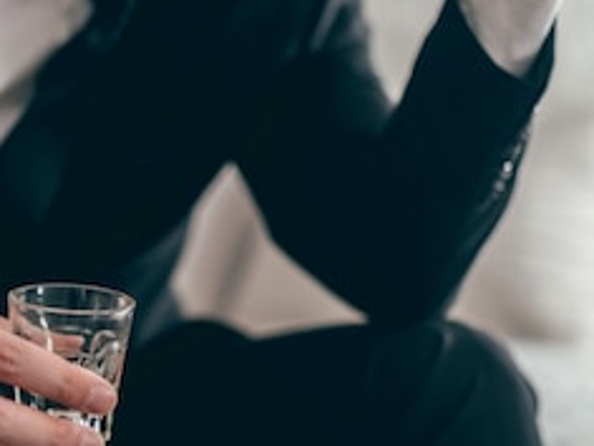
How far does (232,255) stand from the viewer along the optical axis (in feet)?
7.42

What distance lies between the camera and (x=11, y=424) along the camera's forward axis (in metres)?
0.71

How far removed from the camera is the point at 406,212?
114cm

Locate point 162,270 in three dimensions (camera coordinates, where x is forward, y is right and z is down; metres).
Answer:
(1.26, -0.11, 0.04)

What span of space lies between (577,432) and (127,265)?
643mm

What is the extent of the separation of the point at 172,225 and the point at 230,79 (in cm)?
13

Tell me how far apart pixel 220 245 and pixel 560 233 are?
53cm

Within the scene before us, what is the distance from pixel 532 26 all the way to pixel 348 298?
0.93 ft

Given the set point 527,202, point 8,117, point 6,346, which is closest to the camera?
point 6,346

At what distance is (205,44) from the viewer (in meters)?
1.19

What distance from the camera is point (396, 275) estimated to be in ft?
3.76

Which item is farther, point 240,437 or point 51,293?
point 240,437

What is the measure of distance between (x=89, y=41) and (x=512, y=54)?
1.06ft

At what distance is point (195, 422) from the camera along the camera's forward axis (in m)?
1.02

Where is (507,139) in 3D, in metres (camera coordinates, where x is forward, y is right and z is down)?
(1.07, 0.15, -0.06)

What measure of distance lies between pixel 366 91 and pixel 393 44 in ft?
4.41

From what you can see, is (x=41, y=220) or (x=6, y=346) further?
(x=41, y=220)

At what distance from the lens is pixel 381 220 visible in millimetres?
1158

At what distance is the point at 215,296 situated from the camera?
7.43 feet

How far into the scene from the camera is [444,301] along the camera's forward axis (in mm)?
1164

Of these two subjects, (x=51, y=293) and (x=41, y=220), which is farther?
(x=41, y=220)

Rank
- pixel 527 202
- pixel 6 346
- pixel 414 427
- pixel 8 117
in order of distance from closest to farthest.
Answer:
pixel 6 346, pixel 414 427, pixel 8 117, pixel 527 202

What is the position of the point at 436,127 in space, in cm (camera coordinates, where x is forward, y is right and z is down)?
(109, 10, -7)
